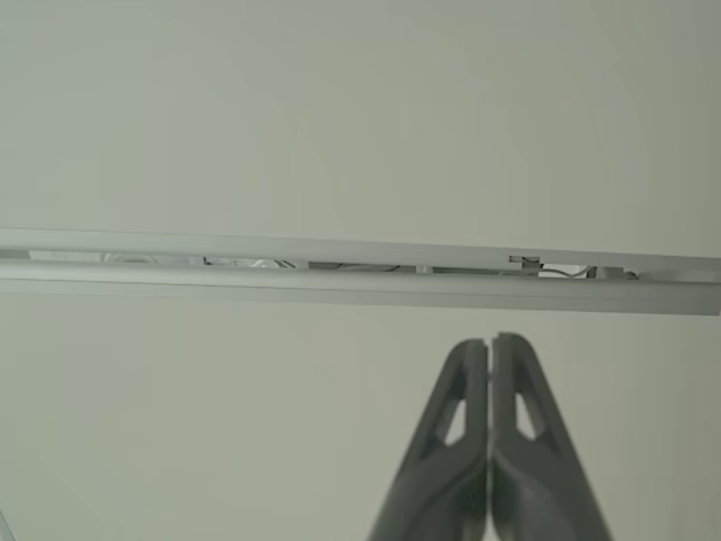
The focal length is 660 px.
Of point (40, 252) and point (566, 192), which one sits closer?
point (566, 192)

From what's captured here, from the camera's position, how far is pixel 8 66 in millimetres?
756

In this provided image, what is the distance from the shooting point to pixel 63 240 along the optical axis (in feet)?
2.77

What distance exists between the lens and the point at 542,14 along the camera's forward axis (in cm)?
61.7

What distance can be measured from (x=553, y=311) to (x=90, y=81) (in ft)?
1.81

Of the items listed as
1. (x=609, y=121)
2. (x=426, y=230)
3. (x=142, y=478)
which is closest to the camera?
(x=609, y=121)

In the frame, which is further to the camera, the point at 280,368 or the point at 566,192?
the point at 280,368

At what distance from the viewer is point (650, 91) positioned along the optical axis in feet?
2.05

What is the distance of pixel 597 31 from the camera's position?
612mm

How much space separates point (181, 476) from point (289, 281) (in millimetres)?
370

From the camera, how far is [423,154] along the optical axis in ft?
2.33

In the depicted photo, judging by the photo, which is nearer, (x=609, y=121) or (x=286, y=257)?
(x=609, y=121)

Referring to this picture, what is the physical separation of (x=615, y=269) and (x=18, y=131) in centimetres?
67.3

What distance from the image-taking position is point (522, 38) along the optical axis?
63.0 centimetres

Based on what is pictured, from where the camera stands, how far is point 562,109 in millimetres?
654

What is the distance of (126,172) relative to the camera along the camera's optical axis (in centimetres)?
79.0

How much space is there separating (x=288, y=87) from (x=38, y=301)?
0.43 m

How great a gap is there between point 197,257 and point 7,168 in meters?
0.22

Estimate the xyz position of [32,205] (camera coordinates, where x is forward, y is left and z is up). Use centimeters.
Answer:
(83.2, 36.6, 7.2)

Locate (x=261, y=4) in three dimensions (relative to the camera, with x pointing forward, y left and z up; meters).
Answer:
(0.672, 0.092, 0.254)

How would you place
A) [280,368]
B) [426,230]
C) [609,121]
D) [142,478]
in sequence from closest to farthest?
[609,121], [426,230], [280,368], [142,478]

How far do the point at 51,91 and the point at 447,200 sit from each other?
0.42m

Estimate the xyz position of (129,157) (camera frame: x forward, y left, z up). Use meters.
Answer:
(0.779, 0.245, 0.121)
